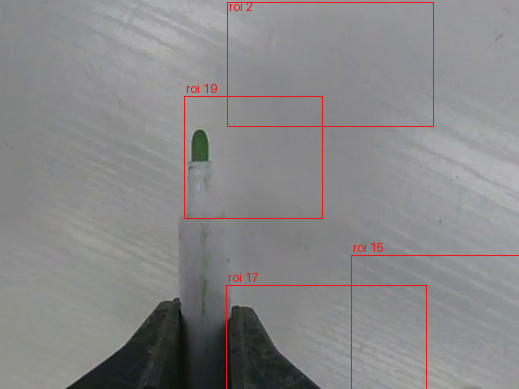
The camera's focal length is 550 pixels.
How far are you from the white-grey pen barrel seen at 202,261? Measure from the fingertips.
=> 0.6 inches
